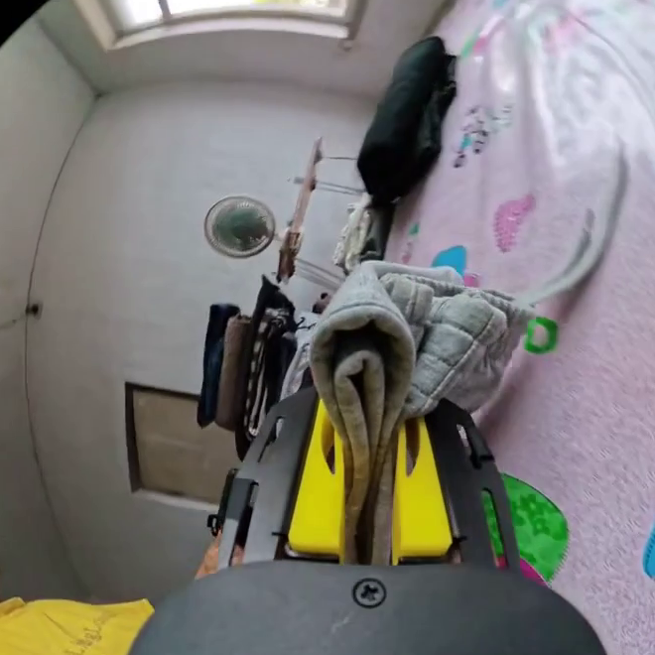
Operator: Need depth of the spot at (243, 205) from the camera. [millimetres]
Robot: Approximately 895 mm
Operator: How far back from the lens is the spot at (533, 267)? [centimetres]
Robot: Approximately 25.4 cm
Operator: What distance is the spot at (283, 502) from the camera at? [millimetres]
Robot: Approximately 62 mm
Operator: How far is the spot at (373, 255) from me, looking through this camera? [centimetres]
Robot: Approximately 97.7 cm
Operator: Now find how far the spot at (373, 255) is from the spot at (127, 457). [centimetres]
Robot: Approximately 230.6 cm
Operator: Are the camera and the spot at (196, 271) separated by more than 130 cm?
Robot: Yes
